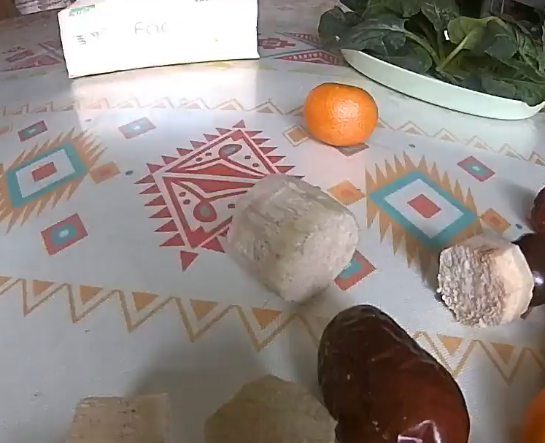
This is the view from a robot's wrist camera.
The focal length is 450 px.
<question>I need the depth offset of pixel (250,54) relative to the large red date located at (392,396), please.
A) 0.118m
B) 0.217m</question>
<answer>B</answer>
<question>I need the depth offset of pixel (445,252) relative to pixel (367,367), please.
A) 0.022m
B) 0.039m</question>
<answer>B</answer>
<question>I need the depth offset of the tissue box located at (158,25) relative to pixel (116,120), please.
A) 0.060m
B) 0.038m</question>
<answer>B</answer>
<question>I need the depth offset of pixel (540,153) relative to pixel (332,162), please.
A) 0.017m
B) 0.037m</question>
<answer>B</answer>
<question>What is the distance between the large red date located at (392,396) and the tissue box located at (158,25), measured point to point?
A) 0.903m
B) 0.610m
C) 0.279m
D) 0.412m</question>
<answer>C</answer>
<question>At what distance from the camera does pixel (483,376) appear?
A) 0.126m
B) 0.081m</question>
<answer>A</answer>
